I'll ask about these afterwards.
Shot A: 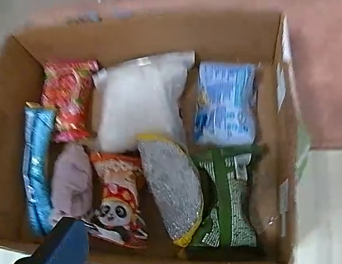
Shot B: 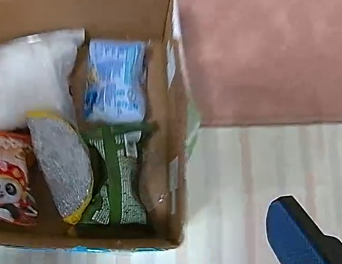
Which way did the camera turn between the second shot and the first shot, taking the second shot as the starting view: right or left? left
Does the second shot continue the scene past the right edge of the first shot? yes
